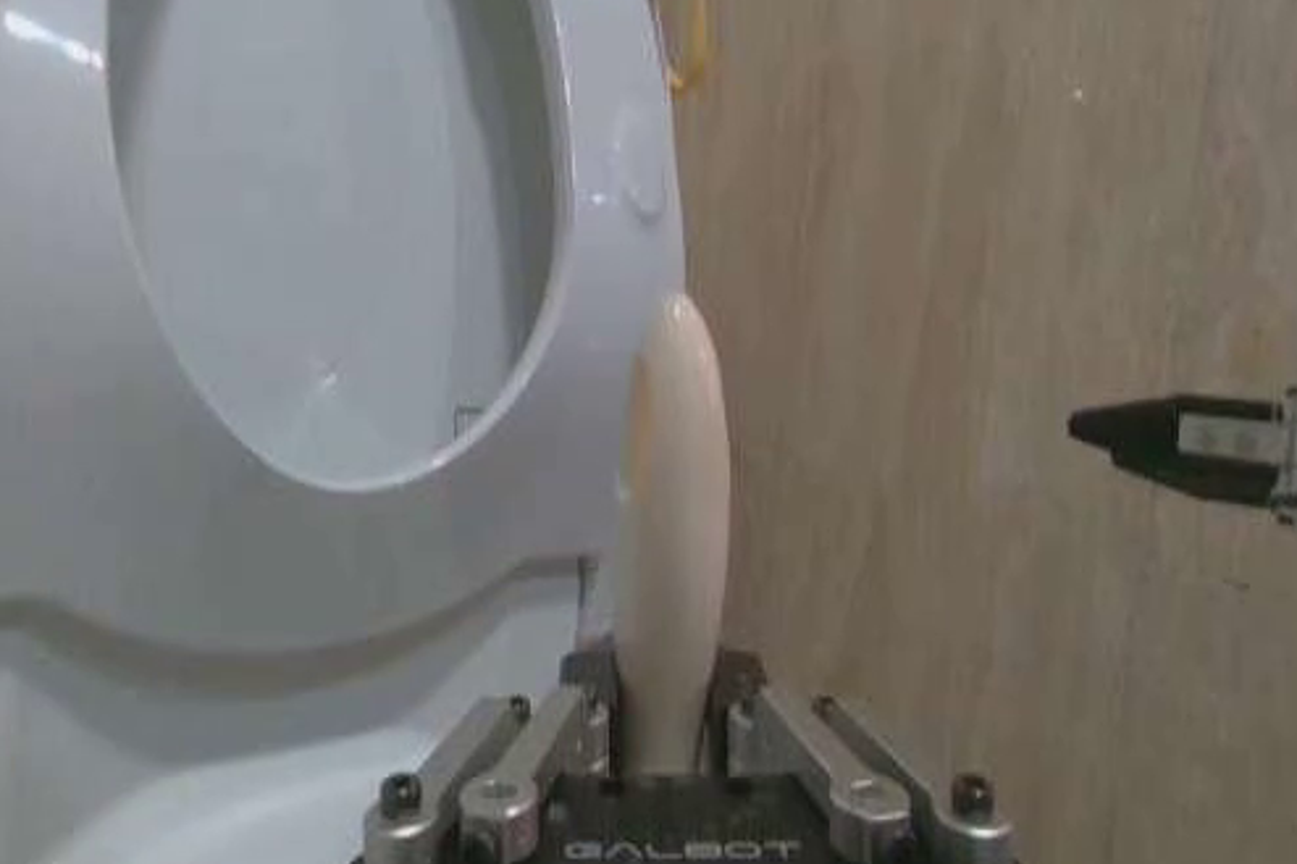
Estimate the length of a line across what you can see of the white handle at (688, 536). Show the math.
Actual size ~ 2.2 cm
Edges: (622, 533), (729, 539)
Size in pixels = sqrt((729 - 622)**2 + (539 - 533)**2) = 107 px
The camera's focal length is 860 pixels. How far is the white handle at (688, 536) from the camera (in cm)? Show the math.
Distance from the camera = focal length * actual size / size in pixels = 860 * 2.2 / 107 = 17.7 cm
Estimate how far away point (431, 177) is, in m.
0.447
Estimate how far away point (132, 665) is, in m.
0.337
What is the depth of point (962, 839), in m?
0.119
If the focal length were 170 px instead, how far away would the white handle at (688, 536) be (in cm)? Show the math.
Distance from the camera = focal length * actual size / size in pixels = 170 * 2.2 / 107 = 3.5 cm
